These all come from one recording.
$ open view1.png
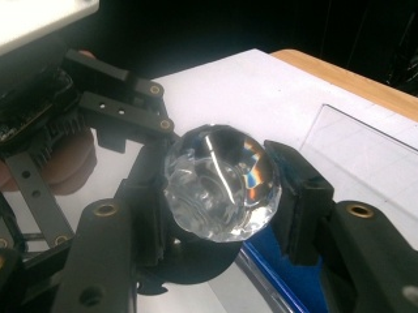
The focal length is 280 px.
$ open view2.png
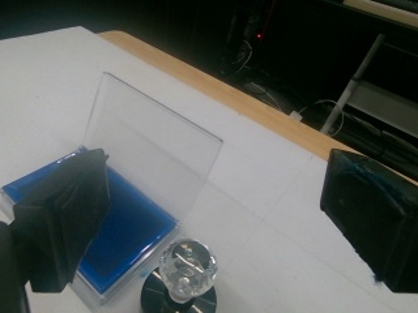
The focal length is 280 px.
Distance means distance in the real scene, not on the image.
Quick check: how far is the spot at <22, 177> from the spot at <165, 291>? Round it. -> 17 cm
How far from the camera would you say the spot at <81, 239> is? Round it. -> 7 cm
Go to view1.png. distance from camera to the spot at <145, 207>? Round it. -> 8 cm
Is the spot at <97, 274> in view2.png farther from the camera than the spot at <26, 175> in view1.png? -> yes
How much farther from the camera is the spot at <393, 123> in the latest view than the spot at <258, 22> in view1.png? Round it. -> 40 cm
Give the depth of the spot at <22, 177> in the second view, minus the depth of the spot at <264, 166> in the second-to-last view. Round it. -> 16 cm
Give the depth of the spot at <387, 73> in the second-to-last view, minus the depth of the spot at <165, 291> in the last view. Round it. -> 130 cm
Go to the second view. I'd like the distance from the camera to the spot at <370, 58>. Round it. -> 143 cm
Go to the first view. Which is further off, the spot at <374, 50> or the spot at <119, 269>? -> the spot at <374, 50>
